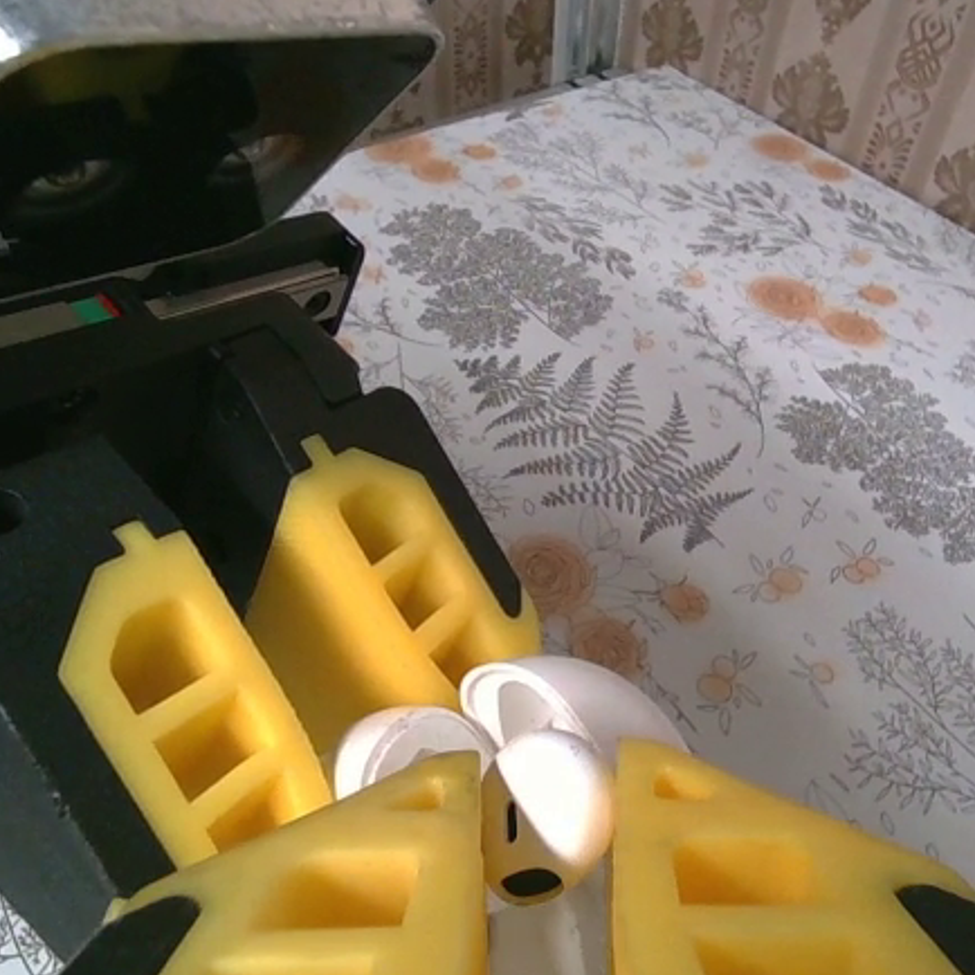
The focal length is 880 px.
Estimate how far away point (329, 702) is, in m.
0.125
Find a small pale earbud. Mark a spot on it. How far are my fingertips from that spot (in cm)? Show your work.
Where the fingertips would meet: pixel (543, 794), depth ≈ 9.3 cm
Small pale earbud: pixel (549, 791), depth ≈ 7.9 cm
Forward = object depth - fingertip depth = 7.9 - 9.3 = -1.4 cm
Right of the fingertips ≈ 0.0 cm
Down from the fingertips ≈ -0.6 cm
Distance = √(forward² + right² + down²) = √((-1.4)² + 0.0² + (-0.6)²) = 1.5 cm
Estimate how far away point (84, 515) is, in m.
0.096
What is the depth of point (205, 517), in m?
0.132
